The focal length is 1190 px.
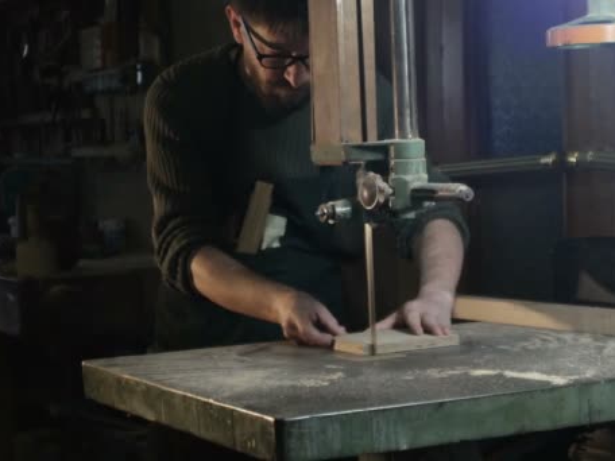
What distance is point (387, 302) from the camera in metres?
3.35

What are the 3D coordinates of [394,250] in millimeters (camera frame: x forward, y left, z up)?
(3312, -242, -55)

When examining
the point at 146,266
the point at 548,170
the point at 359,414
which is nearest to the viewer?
the point at 359,414

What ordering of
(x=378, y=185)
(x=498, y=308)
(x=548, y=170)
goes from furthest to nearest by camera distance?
(x=548, y=170)
(x=498, y=308)
(x=378, y=185)

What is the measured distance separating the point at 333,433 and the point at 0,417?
8.77 feet

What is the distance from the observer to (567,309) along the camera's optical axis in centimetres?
196

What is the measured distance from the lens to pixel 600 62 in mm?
2629

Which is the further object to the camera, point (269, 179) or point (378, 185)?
point (269, 179)

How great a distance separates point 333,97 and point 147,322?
2.13 metres

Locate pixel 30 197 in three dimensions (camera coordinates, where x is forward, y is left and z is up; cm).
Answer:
(372, 87, 10)

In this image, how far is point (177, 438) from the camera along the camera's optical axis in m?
2.13

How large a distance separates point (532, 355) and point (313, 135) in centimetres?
47

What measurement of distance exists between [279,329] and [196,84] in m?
0.51

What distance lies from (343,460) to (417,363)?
0.54 m

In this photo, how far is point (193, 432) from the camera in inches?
58.6

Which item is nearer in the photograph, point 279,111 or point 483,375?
point 483,375

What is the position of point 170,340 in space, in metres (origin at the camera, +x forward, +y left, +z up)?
(2.41, 0.28, -0.22)

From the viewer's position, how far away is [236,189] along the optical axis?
237 centimetres

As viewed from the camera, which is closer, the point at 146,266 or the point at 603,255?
the point at 603,255

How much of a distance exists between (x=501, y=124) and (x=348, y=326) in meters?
0.64

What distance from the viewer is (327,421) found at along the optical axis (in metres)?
1.33

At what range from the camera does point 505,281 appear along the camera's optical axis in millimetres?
3016

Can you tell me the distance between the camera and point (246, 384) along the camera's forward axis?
5.09 ft
